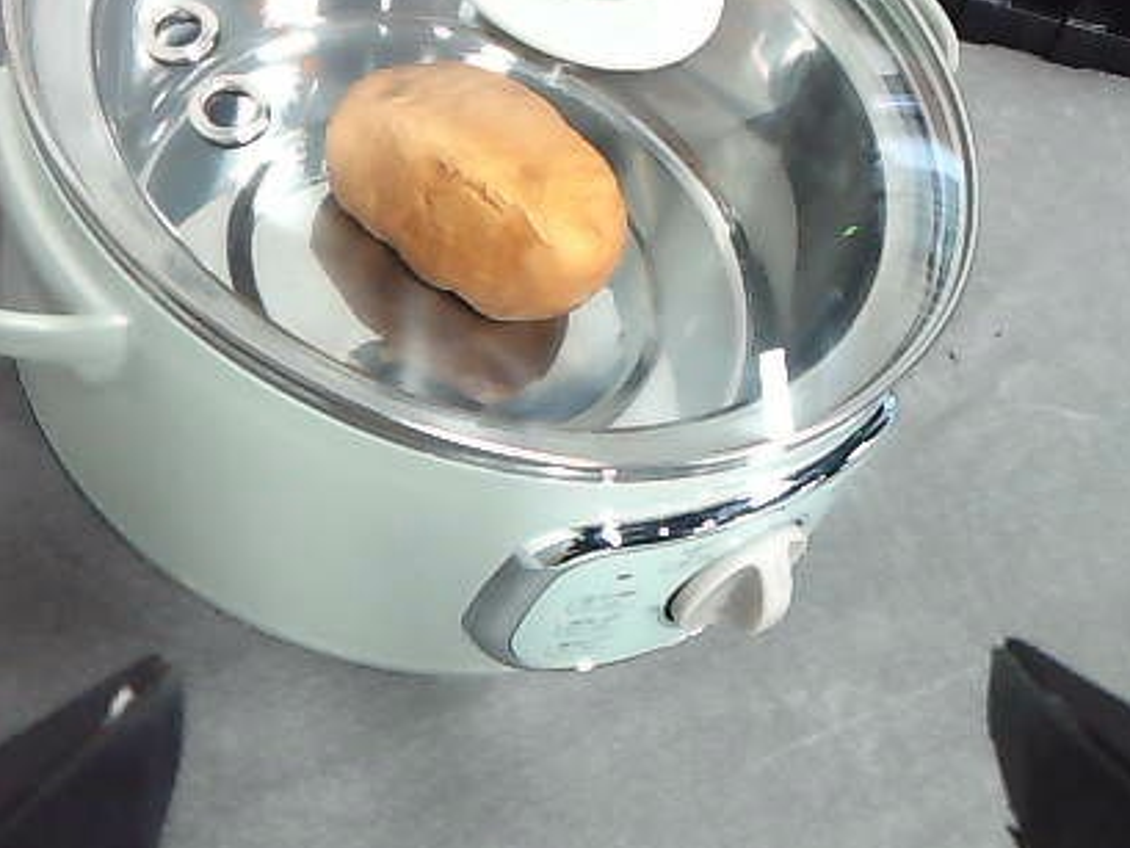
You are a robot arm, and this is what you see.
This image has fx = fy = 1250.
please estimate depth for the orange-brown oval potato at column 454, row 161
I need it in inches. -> 13.5 inches
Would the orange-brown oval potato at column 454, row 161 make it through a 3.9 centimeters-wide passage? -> No
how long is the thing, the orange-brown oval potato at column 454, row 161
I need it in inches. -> 3.6 inches
